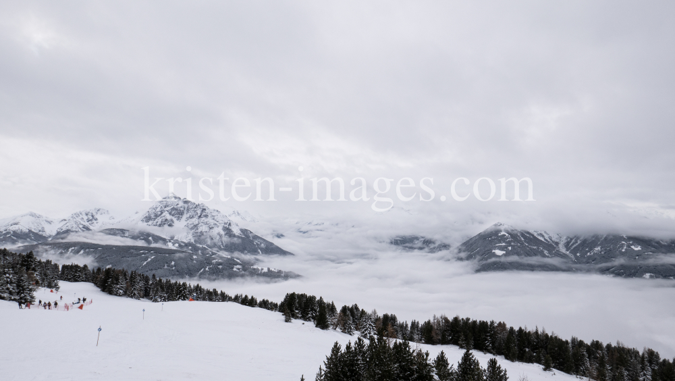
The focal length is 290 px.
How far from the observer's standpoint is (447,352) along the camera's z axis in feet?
234

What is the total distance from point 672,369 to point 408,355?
8626 cm

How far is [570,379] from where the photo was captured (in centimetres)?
6525

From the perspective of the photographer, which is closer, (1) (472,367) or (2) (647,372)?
(1) (472,367)

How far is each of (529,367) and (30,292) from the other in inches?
4571

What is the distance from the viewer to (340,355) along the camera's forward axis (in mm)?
27719

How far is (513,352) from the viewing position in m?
76.4

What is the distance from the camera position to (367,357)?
3070cm

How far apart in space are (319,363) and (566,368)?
259ft

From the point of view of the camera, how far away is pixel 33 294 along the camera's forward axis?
65.2m

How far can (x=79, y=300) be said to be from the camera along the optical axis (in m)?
64.7

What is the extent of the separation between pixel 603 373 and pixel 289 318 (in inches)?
3198

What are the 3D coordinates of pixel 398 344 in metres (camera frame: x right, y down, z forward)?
(6.72, 16.96, 31.45)

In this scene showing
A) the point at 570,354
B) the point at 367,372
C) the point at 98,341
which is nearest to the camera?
the point at 367,372

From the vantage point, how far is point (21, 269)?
64.2m

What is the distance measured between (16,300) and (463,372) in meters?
82.6

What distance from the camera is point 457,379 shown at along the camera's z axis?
33062 mm

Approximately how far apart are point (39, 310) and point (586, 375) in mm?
124137

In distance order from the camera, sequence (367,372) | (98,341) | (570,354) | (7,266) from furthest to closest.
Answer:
1. (570,354)
2. (7,266)
3. (98,341)
4. (367,372)

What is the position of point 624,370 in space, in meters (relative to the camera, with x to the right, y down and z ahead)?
(75.50, 47.40, 75.38)

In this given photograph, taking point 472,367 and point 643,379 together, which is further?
point 643,379

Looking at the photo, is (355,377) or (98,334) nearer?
(355,377)

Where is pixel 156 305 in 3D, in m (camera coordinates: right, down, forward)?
(-50.02, 31.70, 79.25)
